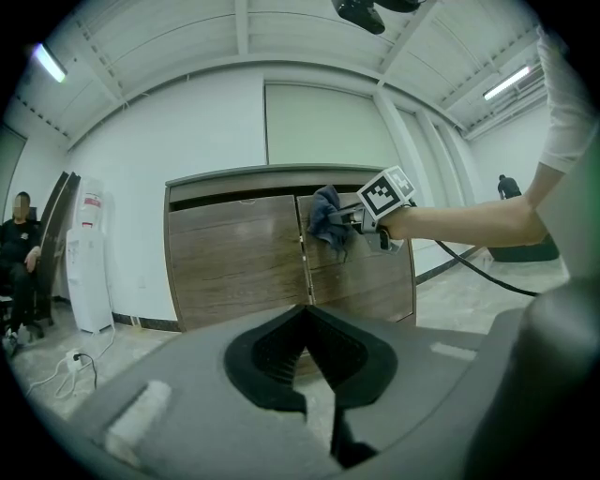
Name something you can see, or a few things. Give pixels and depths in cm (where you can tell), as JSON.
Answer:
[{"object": "white appliance", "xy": [89, 254]}, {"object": "seated person", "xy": [14, 254]}, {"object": "cloth", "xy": [323, 215], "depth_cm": 34.4}]

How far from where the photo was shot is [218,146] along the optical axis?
861mm

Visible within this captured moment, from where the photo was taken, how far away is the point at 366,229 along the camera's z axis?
262mm

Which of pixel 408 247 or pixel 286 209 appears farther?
pixel 408 247

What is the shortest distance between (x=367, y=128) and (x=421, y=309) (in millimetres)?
1873

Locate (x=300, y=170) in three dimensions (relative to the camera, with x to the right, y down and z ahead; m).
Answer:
(-0.003, -0.192, 0.381)

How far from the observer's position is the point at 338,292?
1.201 feet

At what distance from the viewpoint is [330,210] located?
1.135 ft

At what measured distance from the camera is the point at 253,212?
1.153 feet

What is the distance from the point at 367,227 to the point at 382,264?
211mm

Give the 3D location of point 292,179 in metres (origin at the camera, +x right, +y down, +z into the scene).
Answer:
(-0.024, -0.161, 0.375)

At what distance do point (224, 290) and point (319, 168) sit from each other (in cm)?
42.3

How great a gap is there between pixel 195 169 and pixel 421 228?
1.246 meters

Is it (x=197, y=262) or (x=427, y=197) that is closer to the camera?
(x=197, y=262)

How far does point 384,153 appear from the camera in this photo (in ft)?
4.440

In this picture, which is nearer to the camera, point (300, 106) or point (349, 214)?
point (349, 214)

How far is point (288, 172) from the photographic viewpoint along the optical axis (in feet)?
1.229

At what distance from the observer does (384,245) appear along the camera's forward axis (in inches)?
10.65
